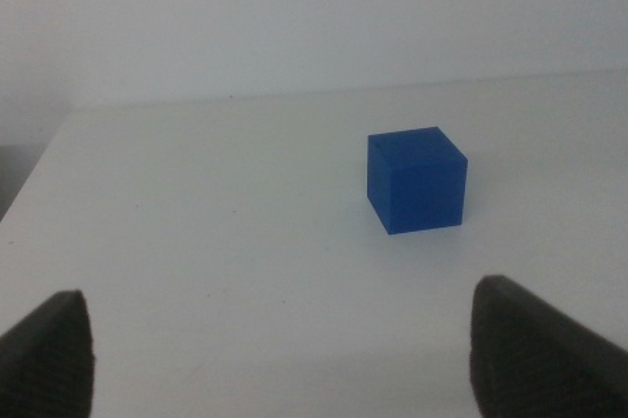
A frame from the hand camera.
the blue cube seen at (418, 164) offset from the jaw tips along pointing direction (cm):
26.7
end effector lateral offset to the blue cube seen at (418, 164) (cm):
right 9.2
